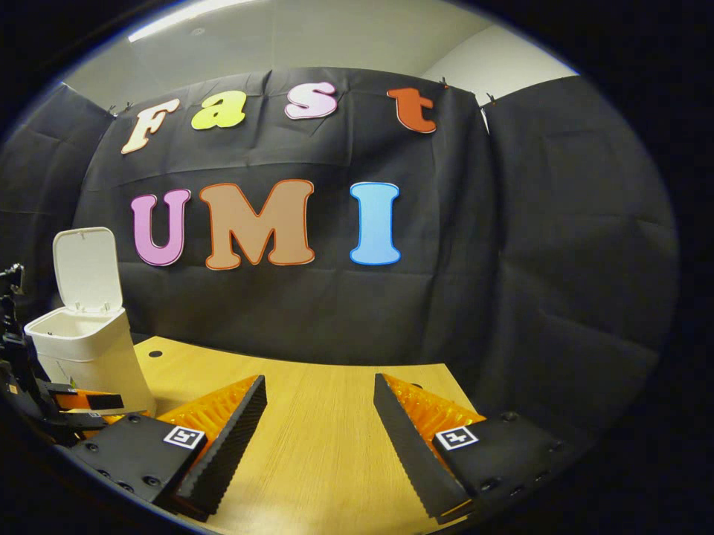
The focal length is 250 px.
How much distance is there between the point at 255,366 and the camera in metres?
0.630

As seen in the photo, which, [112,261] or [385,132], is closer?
[112,261]

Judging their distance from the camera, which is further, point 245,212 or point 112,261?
point 245,212

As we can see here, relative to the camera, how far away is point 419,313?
2.543ft

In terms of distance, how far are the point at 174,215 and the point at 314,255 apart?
20.41 inches

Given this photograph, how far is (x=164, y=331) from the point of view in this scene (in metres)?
0.684

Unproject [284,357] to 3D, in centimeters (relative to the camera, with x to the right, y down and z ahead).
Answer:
(-23.6, 33.7, 74.1)

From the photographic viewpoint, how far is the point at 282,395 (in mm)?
500

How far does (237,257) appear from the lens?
27.33 inches

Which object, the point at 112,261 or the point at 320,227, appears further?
the point at 320,227

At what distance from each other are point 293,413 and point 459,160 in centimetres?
99.7

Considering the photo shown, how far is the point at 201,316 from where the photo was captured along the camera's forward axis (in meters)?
0.699

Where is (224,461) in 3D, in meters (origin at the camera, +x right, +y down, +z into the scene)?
(-0.046, 0.083, 0.053)

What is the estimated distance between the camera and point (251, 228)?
2.261 ft

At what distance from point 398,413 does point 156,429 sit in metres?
0.110

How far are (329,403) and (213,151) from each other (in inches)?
37.00

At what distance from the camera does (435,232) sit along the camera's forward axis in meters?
0.760

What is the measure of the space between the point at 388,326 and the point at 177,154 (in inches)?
40.02

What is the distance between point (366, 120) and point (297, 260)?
0.603 metres

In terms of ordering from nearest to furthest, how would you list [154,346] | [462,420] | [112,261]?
[462,420] → [112,261] → [154,346]

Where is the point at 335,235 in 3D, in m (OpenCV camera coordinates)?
(-0.060, -0.110, 0.723)

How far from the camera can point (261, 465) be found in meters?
0.254

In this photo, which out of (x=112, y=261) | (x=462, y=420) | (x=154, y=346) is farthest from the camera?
(x=154, y=346)
